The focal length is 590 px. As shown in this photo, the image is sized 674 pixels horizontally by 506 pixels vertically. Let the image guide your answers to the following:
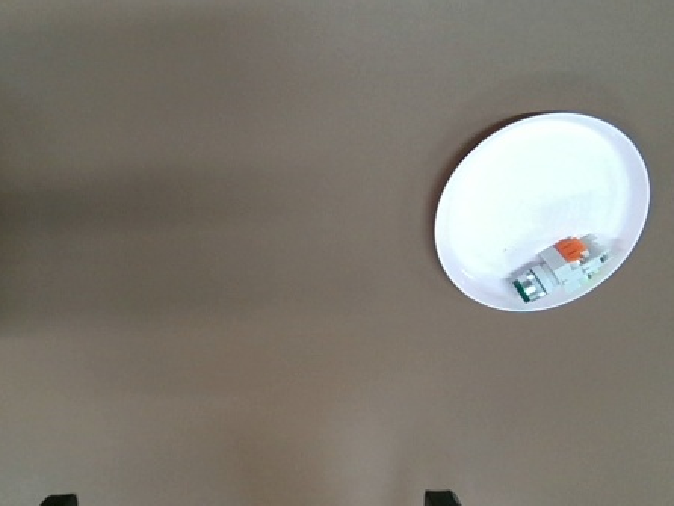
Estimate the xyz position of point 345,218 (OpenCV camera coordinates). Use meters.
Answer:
(0.007, -0.031, 0.535)

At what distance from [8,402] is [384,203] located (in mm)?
451

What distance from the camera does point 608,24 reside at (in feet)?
1.589

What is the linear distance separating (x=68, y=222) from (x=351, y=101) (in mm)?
274

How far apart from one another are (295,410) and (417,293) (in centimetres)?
18.5

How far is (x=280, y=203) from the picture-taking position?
0.524 m

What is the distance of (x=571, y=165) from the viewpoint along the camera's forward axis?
0.525 meters

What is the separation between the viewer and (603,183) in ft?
1.754

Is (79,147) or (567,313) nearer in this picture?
(79,147)

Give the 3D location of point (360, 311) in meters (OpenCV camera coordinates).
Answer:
(0.022, 0.058, 0.576)

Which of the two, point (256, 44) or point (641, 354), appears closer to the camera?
point (256, 44)

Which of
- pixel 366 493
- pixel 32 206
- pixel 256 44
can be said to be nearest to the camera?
pixel 256 44

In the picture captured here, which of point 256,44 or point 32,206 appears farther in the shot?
point 32,206

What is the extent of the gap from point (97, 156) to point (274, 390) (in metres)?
0.292

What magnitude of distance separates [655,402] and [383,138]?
426 millimetres

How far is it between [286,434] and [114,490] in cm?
22.3

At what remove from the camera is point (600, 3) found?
1.566ft

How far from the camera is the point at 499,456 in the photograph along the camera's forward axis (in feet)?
2.197

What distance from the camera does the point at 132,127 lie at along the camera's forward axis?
48.6cm

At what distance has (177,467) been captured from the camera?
64.6 centimetres

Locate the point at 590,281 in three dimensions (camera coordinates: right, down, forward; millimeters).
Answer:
(232, 27, 556)

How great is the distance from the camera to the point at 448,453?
26.08 inches

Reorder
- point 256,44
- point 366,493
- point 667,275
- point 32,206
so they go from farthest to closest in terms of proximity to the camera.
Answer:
1. point 366,493
2. point 667,275
3. point 32,206
4. point 256,44
